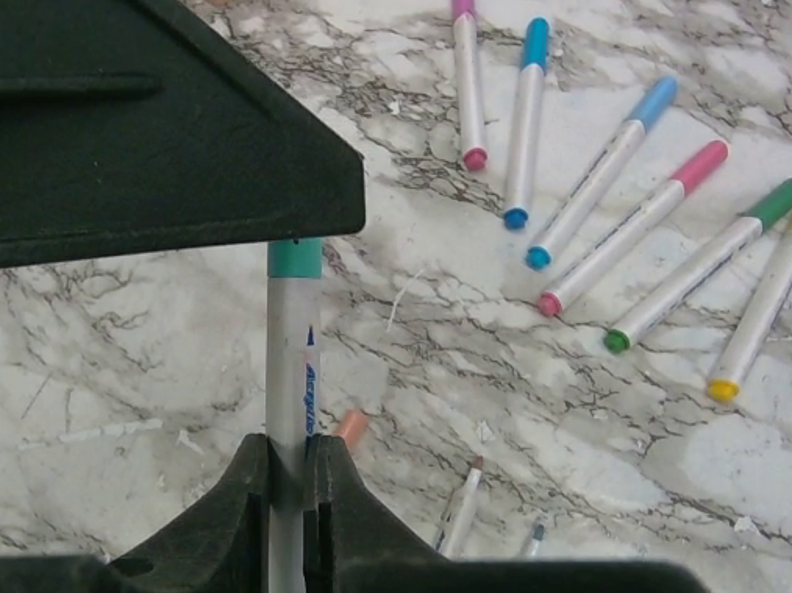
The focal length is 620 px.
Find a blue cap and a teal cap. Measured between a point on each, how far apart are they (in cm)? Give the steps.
Blue cap: pixel (661, 94), depth ~ 31.7 cm
Teal cap: pixel (297, 258), depth ~ 13.7 cm
Difference across the image ~ 21.8 cm
Depth difference = 31.7 - 13.7 = 18.0 cm
Total distance = sqrt(difference across the image**2 + depth difference**2) = sqrt(21.8**2 + 18.0**2) = 28.3 cm
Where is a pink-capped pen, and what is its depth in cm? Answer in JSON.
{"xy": [467, 99], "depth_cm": 33.9}
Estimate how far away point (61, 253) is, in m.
0.091
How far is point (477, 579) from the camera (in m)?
0.034
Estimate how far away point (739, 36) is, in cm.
32.5
